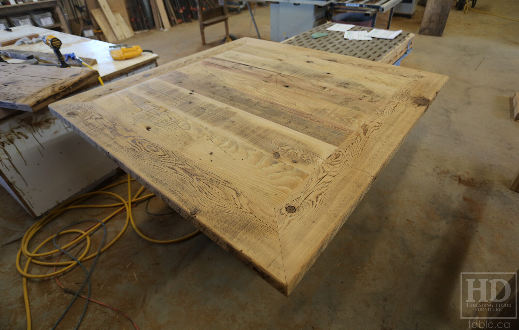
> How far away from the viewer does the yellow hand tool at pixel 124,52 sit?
2.02 metres.
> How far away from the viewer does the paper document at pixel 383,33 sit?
2.44 metres.
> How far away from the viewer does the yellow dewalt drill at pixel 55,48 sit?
1.73 metres.
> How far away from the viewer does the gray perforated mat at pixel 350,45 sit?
2.26 metres.
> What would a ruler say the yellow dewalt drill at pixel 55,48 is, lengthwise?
0.20 metres.
